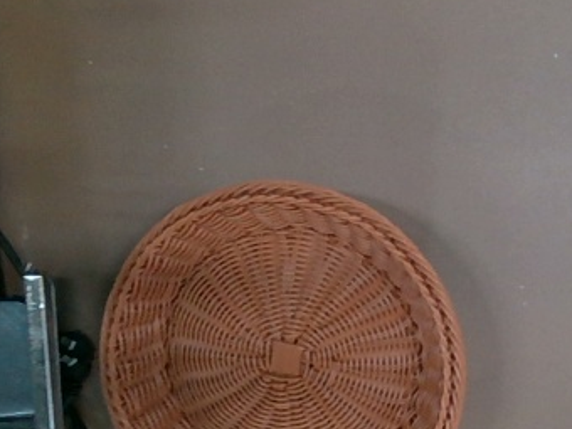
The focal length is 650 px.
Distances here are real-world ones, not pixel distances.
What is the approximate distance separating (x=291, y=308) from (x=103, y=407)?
0.21m

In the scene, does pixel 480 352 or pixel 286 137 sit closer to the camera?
pixel 480 352

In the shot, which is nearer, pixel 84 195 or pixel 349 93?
pixel 349 93

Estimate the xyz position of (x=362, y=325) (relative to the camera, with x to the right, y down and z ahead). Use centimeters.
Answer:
(6.2, 9.0, 52.3)

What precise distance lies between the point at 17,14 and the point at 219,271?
27.6 cm

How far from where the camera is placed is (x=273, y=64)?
1.814 feet

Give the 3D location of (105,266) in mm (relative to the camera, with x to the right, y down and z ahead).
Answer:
(-156, 47, 596)

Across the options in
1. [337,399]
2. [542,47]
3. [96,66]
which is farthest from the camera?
[96,66]

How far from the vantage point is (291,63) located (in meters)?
0.55

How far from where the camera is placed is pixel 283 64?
0.55m

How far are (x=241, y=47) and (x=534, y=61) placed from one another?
0.23 m

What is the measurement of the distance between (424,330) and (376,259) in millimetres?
68

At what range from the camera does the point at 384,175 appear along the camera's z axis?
20.99 inches

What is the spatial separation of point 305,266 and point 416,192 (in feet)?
0.36

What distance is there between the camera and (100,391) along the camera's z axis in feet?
1.98

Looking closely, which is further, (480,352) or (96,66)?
(96,66)

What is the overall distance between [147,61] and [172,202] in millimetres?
118

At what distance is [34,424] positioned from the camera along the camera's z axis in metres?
0.55

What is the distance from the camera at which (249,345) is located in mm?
548

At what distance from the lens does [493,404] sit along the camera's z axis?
20.32 inches

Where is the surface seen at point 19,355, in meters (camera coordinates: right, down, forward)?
(-0.215, 0.117, 0.556)

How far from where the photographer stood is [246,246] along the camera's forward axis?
54.7 cm

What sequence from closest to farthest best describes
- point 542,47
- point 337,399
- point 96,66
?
point 542,47 → point 337,399 → point 96,66
